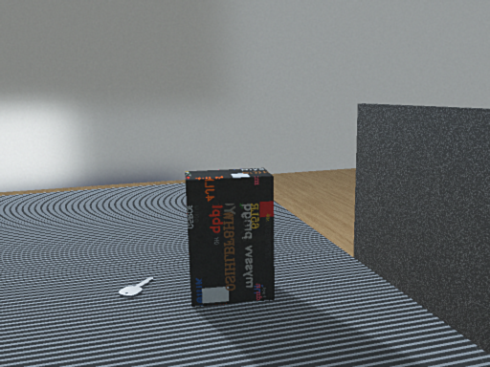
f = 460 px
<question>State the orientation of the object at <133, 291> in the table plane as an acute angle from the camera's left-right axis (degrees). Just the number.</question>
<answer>65</answer>
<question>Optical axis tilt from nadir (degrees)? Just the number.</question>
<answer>79</answer>
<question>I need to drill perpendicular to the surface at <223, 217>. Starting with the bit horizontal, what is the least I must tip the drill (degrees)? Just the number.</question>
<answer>0</answer>
